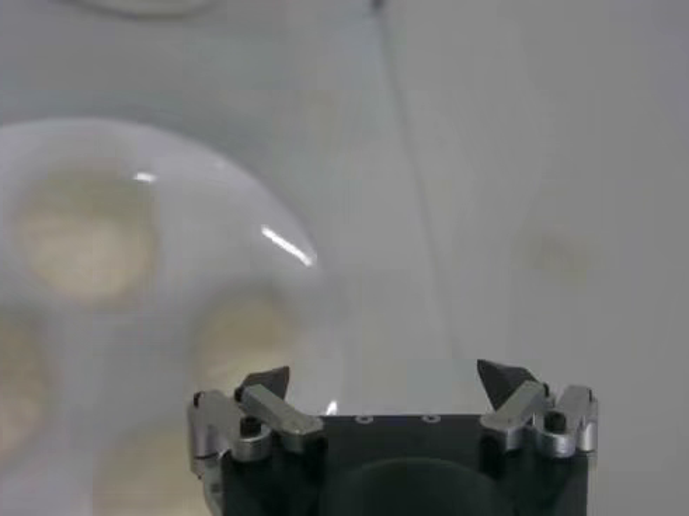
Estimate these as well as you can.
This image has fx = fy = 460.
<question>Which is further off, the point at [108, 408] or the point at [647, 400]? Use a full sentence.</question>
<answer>Given the point at [108, 408] and the point at [647, 400], the farther one from the lens is the point at [647, 400].</answer>
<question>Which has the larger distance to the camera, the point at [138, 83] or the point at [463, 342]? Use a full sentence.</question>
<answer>Of the two, the point at [138, 83] and the point at [463, 342], the farther is the point at [463, 342].</answer>
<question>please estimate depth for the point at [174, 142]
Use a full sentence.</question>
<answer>The distance from the camera to the point at [174, 142] is 34.7cm.</answer>
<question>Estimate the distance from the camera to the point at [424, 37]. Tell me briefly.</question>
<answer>The point at [424, 37] appears at a camera distance of 54.3cm.</answer>
